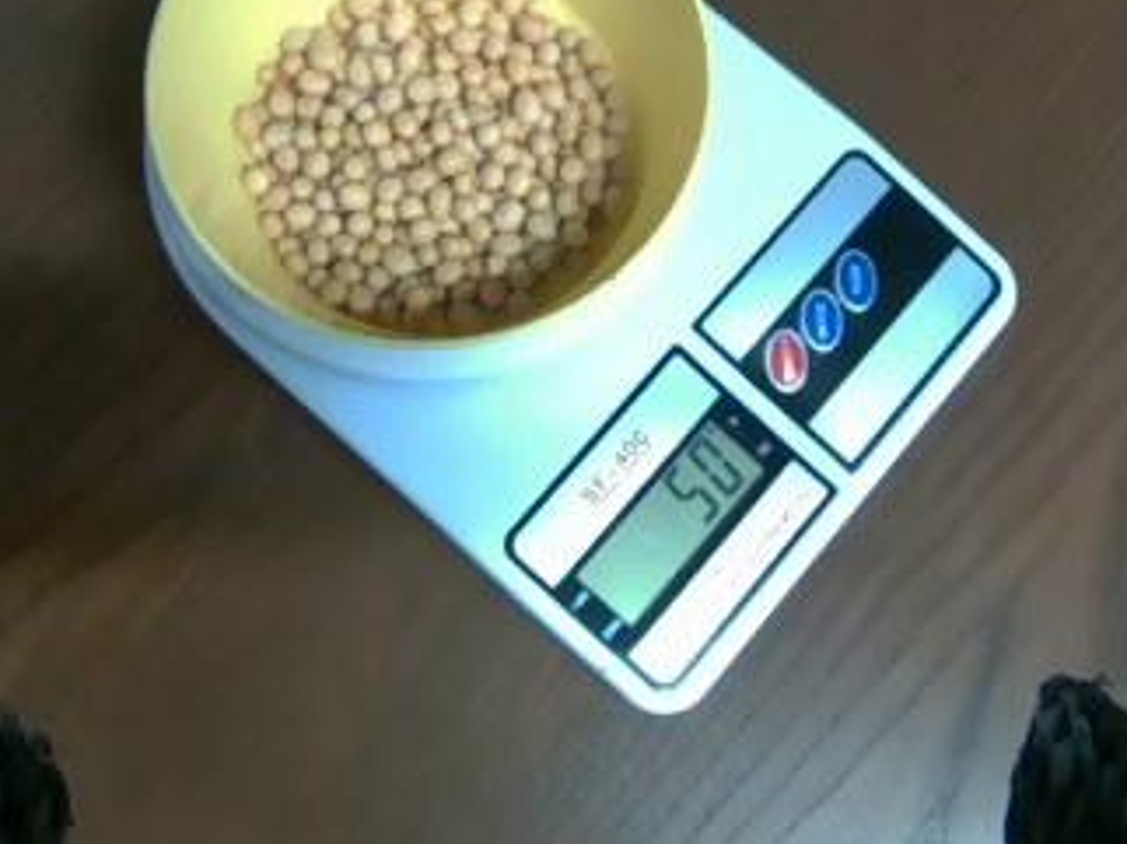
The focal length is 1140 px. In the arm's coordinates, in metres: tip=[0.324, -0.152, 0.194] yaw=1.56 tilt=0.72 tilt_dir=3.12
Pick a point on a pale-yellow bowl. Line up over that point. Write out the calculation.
Pale-yellow bowl: at (428, 68)
Going straight down, the gripper lands at: (527, 705)
Offset right in the image ≈ -0.027 m
Offset up in the image ≈ 0.151 m
Image right, in the arm's axes = (cos(yaw), sin(yaw)) = (cos(1.56), sin(1.56)) = (0.011, 1.000)
Image up, in the arm's axes = (-sin(yaw), cos(yaw)) = (-1.000, 0.011)
Move = offset right × image right + offset up × image up = -0.027 × (0.011, 1.000) + 0.151 × (-1.000, 0.011) = (-0.151, -0.025) m
Goal = tip + move = (0.324, -0.152) + (-0.151, -0.025) = (0.173, -0.177) m
Distance to move = √((-0.151)² + (-0.025)²) = 0.153 m
Lined up before the move (within 0.02 m)? 0.153 ≥ 0.02, so no
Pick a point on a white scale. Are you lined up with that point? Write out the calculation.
White scale: at (817, 436)
Going straight down, the gripper lands at: (527, 705)
Offset right in the image ≈ 0.072 m
Offset up in the image ≈ 0.067 m
Image right, in the arm's axes = (cos(yaw), sin(yaw)) = (cos(1.56), sin(1.56)) = (0.011, 1.000)
Image up, in the arm's axes = (-sin(yaw), cos(yaw)) = (-1.000, 0.011)
Move = offset right × image right + offset up × image up = 0.072 × (0.011, 1.000) + 0.067 × (-1.000, 0.011) = (-0.066, 0.073) m
Goal = tip + move = (0.324, -0.152) + (-0.066, 0.073) = (0.258, -0.079) m
Distance to move = √((-0.066)² + 0.073²) = 0.098 m
Lined up (within 0.02 m)? 0.098 ≥ 0.02, so no
